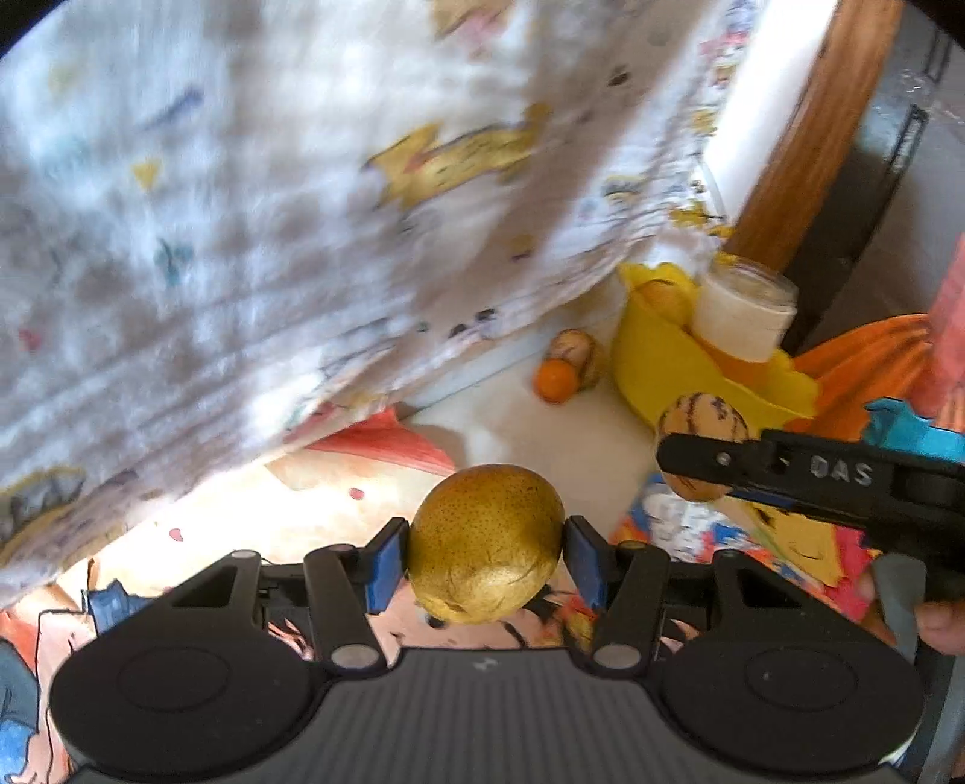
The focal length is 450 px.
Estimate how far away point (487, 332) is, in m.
0.23
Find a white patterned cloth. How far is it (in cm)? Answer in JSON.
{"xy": [263, 210], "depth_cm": 6.6}
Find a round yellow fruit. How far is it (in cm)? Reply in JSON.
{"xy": [487, 534], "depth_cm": 12.3}
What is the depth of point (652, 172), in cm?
24.8
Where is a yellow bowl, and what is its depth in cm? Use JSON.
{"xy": [658, 363], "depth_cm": 31.7}
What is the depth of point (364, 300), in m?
0.11
